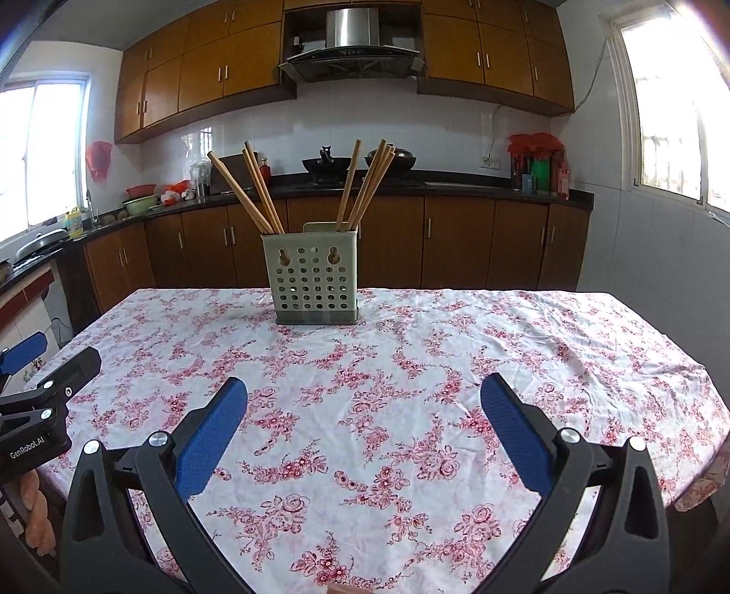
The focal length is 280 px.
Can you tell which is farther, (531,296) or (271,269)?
(531,296)

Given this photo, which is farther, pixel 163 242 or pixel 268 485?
pixel 163 242

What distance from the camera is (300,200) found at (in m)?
1.454

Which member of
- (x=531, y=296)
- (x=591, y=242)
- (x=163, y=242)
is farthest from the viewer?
(x=163, y=242)

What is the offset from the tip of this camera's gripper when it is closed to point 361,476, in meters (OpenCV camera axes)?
(-0.004, 0.112, 0.070)

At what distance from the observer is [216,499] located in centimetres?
16.3

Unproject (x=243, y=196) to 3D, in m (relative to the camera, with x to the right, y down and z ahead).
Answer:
(-0.155, -0.128, 0.321)

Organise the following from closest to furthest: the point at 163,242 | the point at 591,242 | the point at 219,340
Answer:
the point at 219,340
the point at 591,242
the point at 163,242

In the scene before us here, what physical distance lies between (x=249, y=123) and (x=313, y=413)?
225.0 centimetres

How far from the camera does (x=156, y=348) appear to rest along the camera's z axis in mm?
347

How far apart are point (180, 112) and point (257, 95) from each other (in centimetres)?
59.6

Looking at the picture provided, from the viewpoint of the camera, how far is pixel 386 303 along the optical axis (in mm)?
490

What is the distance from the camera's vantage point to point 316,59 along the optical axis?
1209mm

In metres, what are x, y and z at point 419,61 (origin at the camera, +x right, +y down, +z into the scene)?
(0.338, -1.440, 1.254)

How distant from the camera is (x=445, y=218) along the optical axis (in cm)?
146.7

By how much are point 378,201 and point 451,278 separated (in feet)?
2.006

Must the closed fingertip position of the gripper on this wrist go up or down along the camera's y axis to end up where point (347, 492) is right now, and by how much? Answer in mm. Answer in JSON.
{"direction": "down", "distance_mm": 118}

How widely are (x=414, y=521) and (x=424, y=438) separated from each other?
0.085 m

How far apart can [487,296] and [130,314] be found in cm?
73.9

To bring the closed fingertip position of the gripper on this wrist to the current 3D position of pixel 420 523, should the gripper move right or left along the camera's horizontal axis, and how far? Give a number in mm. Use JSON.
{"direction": "right", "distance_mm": 40}

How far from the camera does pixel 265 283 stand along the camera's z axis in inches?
65.60

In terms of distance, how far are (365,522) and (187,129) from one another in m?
2.720

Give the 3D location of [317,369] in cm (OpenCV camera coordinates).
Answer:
(-5.7, 8.8, 32.8)

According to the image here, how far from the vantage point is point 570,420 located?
0.719 ft

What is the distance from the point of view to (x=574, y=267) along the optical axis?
1.525 meters

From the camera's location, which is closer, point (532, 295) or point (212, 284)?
point (532, 295)

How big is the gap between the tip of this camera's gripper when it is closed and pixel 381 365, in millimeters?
212
